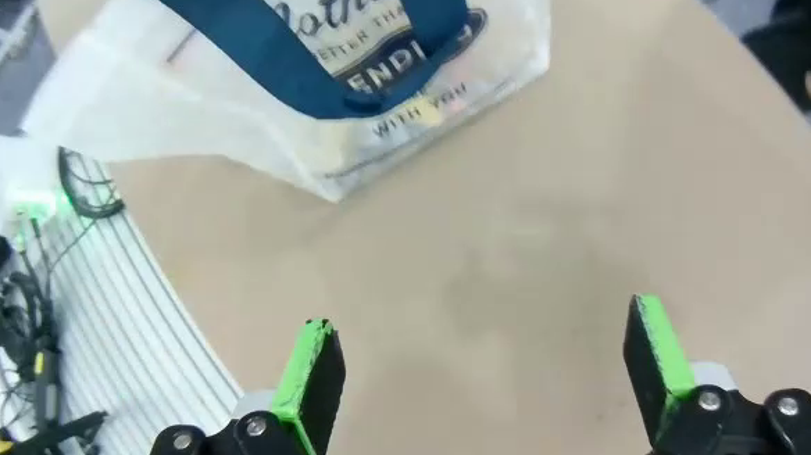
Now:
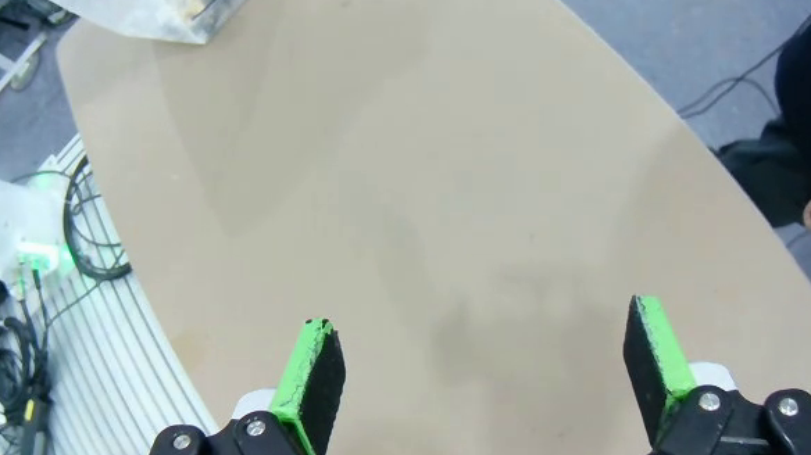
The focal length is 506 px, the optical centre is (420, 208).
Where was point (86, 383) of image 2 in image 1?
[93, 329]
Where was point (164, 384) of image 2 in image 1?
[166, 316]
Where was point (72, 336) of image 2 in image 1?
[75, 280]
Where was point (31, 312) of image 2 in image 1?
[33, 263]
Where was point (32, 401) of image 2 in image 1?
[41, 353]
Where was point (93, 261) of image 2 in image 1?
[90, 201]
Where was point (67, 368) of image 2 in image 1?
[72, 314]
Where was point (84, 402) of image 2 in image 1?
[92, 349]
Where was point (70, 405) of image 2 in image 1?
[78, 353]
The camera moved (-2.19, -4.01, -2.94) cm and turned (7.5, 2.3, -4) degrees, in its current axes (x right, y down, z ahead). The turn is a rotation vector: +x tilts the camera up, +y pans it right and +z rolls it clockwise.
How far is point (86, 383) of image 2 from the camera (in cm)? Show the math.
Match in image 1: (93, 329)
Lens distortion: too large to triangulate
Estimated depth ≈ 56.3 cm
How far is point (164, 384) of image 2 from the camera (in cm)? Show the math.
Match in image 1: (166, 316)
Lens distortion: too large to triangulate
Estimated depth ≈ 53.7 cm
